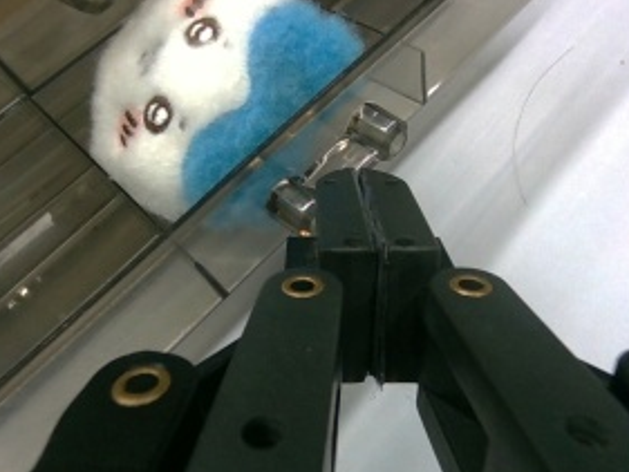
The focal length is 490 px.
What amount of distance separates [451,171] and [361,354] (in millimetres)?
86

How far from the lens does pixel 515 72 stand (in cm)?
17.0

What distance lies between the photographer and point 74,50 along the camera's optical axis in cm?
11.0

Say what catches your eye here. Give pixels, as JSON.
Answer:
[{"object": "plush toy", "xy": [207, 83]}]

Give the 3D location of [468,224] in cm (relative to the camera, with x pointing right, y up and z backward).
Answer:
(4.6, 0.3, -14.3)

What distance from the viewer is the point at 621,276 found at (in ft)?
0.410

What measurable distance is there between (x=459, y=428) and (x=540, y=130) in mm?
116

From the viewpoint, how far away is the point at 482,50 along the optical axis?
0.180m

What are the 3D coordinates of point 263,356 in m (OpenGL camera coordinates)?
(-0.007, -0.015, -0.062)

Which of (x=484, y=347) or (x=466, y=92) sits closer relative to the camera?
(x=484, y=347)

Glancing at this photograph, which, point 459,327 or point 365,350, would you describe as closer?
point 459,327

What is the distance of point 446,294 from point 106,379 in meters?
0.049

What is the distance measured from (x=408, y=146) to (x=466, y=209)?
0.032 metres

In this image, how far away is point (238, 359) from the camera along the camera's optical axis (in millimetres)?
62

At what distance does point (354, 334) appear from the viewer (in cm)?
8.7

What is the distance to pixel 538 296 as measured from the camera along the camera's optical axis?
0.127 metres

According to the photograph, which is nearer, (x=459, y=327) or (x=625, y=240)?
(x=459, y=327)

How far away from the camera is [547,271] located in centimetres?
13.0
